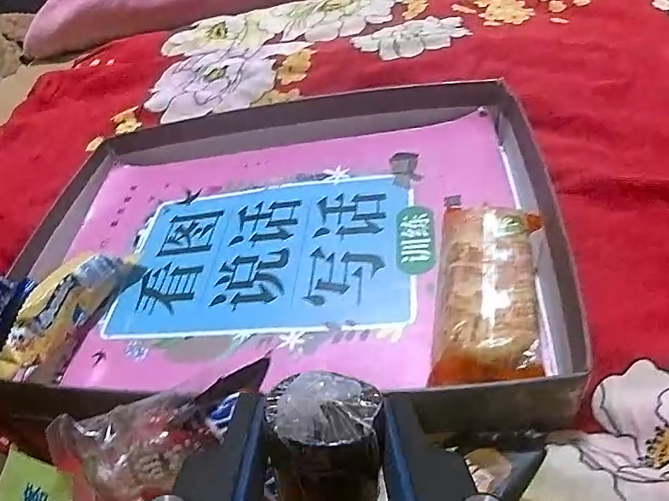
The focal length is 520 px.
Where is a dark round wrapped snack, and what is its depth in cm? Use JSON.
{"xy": [325, 457], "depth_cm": 10.4}
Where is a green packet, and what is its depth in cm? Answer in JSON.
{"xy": [31, 500], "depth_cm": 16.4}
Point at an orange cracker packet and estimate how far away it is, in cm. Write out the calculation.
Location: (487, 296)
Opposite edges: (438, 296), (537, 292)
Apparent span = √((537 − 438)² + (296 − 292)²) = 99 px
True span ≈ 4.1 cm
Distance = focal length × true span / apparent span = 520 × 4.1 / 99 = 21.5 cm
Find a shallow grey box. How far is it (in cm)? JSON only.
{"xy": [487, 401], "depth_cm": 17.4}
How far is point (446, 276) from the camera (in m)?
0.219
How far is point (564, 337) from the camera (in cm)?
19.6
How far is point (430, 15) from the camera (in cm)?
46.8
